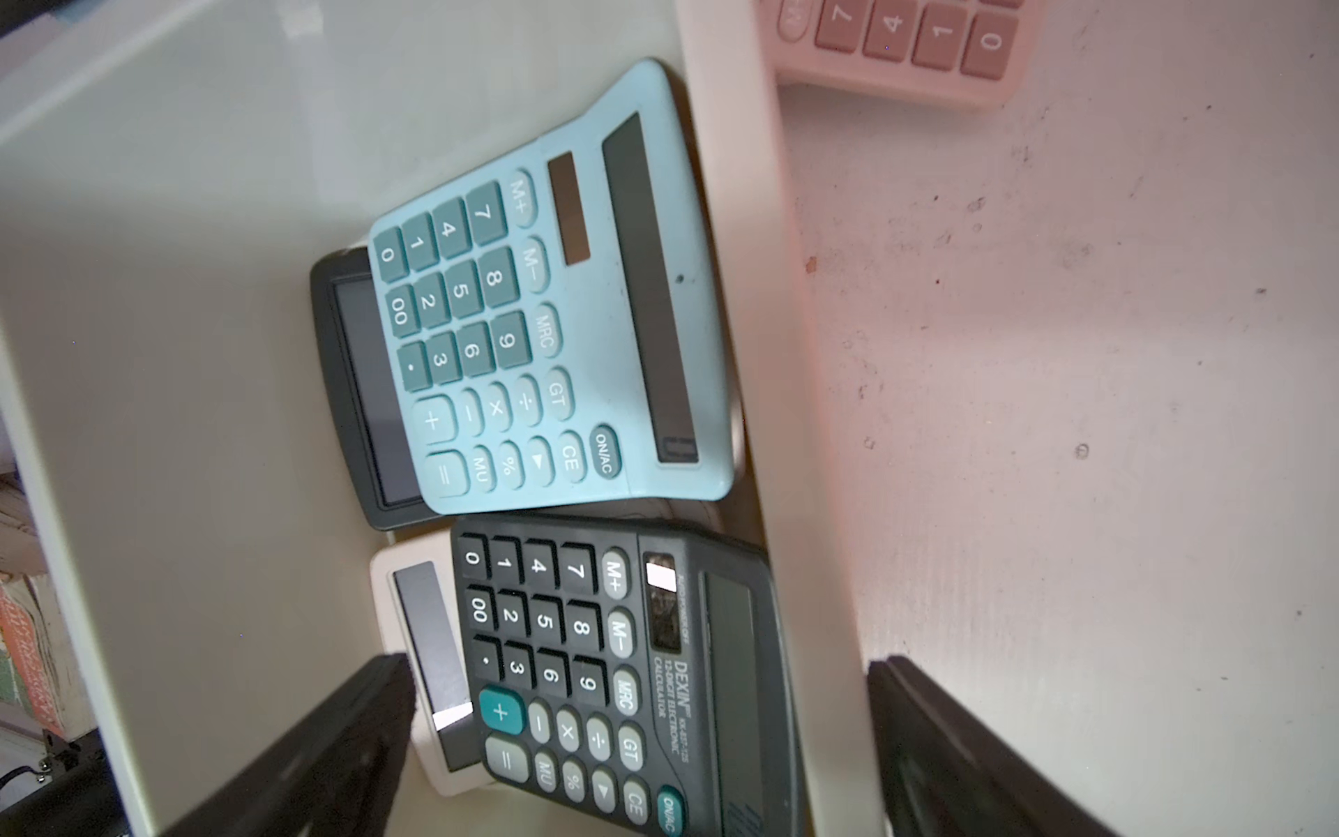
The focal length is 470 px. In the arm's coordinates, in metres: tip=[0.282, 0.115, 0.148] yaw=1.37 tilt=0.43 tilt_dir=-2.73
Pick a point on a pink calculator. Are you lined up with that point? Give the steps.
Pink calculator: at (923, 50)
Spot straight below the gripper: (694, 569)
Gap right in the image ≈ 0.071 m
Gap up in the image ≈ 0.164 m
Image right, in the arm's axes = (cos(yaw), sin(yaw)) = (cos(1.37), sin(1.37)) = (0.199, 0.980)
Image up, in the arm's axes = (-sin(yaw), cos(yaw)) = (-0.980, 0.199)
Move = gap right × image right + gap up × image up = 0.071 × (0.199, 0.980) + 0.164 × (-0.980, 0.199) = (-0.147, 0.102) m
Target = tip + move = (0.282, 0.115) + (-0.147, 0.102) = (0.135, 0.217) m
Distance to move = √((-0.147)² + 0.102²) = 0.179 m
Lined up (within 0.02 m)? 0.179 ≥ 0.02, so no
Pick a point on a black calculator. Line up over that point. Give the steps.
Black calculator: at (630, 684)
Spot straight below the gripper: (694, 569)
Gap right in the image ≈ -0.023 m
Gap up in the image ≈ -0.046 m
Image right, in the arm's axes = (cos(yaw), sin(yaw)) = (cos(1.37), sin(1.37)) = (0.199, 0.980)
Image up, in the arm's axes = (-sin(yaw), cos(yaw)) = (-0.980, 0.199)
Move = gap right × image right + gap up × image up = -0.023 × (0.199, 0.980) + (-0.046) × (-0.980, 0.199) = (0.041, -0.032) m
Target = tip + move = (0.282, 0.115) + (0.041, -0.032) = (0.323, 0.083) m
Distance to move = √(0.041² + (-0.032)²) = 0.052 m
Lined up already (within 0.02 m)? 0.052 ≥ 0.02, so no
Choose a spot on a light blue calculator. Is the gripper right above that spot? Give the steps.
Light blue calculator: at (546, 277)
Spot straight below the gripper: (694, 569)
Gap right in the image ≈ -0.052 m
Gap up in the image ≈ 0.086 m
Image right, in the arm's axes = (cos(yaw), sin(yaw)) = (cos(1.37), sin(1.37)) = (0.199, 0.980)
Image up, in the arm's axes = (-sin(yaw), cos(yaw)) = (-0.980, 0.199)
Move = gap right × image right + gap up × image up = -0.052 × (0.199, 0.980) + 0.086 × (-0.980, 0.199) = (-0.095, -0.034) m
Target = tip + move = (0.282, 0.115) + (-0.095, -0.034) = (0.187, 0.081) m
Distance to move = √((-0.095)² + (-0.034)²) = 0.101 m
Lined up (within 0.02 m)? 0.101 ≥ 0.02, so no
